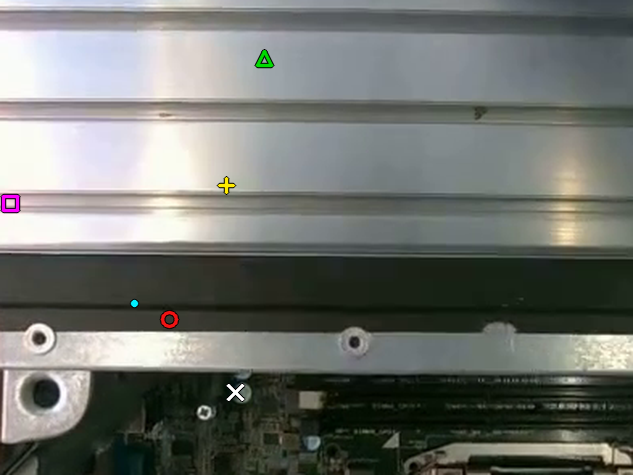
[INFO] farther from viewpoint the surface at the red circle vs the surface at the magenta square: the surface at the magenta square
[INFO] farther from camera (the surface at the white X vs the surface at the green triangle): the surface at the green triangle
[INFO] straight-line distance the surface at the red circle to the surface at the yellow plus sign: 19 centimeters
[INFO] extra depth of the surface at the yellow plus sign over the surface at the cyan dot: 18 centimeters
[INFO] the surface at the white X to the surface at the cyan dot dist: 15 centimeters
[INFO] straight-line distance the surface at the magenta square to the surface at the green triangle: 13 centimeters
